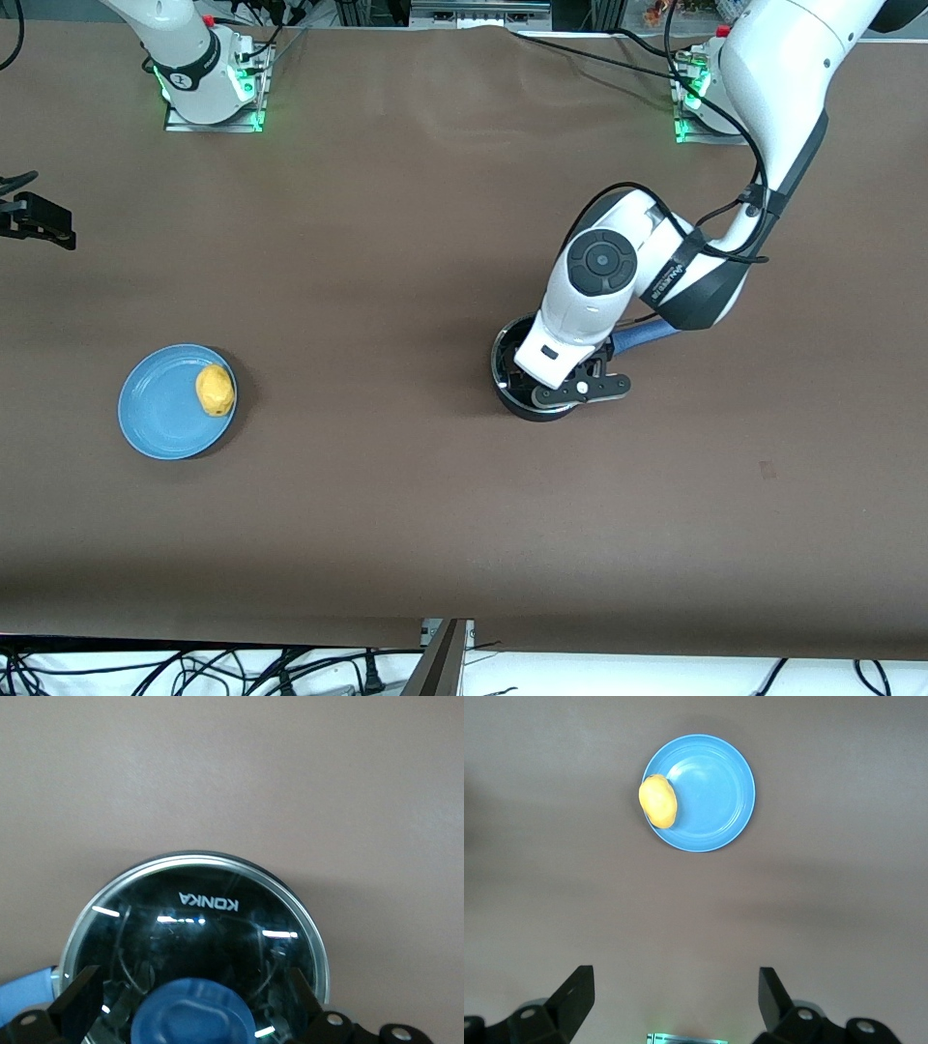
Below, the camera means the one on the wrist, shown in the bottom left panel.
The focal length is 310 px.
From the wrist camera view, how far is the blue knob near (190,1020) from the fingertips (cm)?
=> Approx. 2.4 cm
